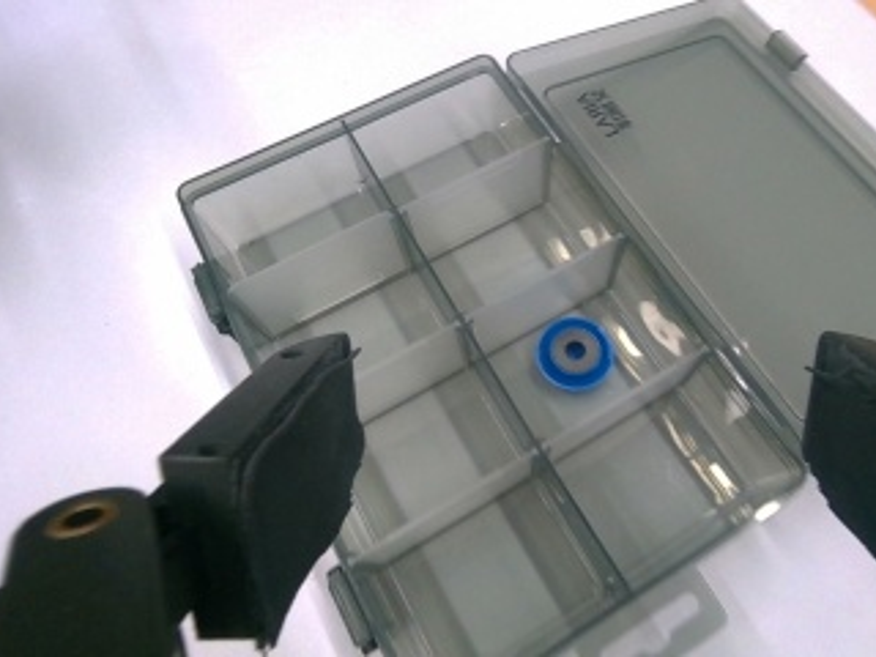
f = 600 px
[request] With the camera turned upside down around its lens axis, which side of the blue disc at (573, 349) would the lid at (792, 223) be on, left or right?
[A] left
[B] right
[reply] A
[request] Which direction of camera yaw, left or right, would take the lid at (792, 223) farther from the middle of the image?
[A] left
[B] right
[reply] A
